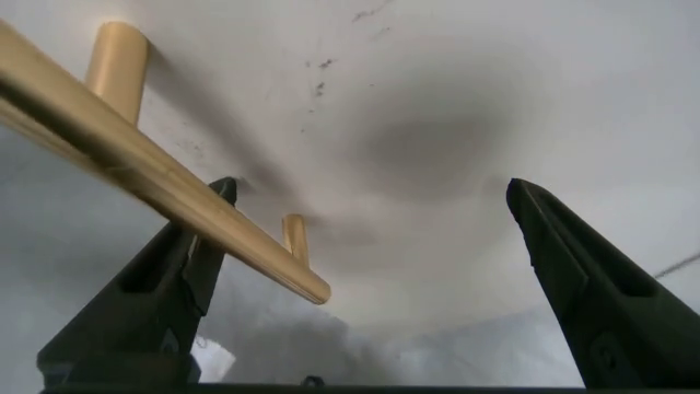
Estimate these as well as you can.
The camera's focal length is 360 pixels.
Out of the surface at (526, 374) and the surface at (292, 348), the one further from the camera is the surface at (292, 348).
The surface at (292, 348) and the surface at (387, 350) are 19.8 cm apart.
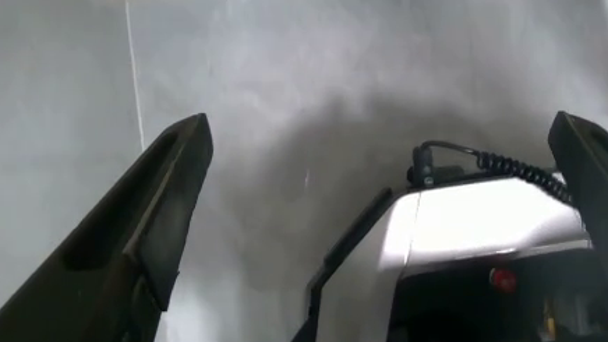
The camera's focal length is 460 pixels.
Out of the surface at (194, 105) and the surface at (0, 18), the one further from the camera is the surface at (194, 105).
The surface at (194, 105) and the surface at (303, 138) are 18.6 cm apart.
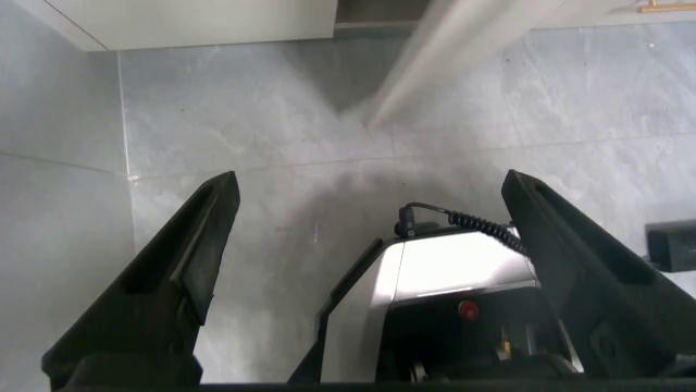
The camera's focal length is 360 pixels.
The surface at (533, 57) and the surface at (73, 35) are 94.1 cm apart.
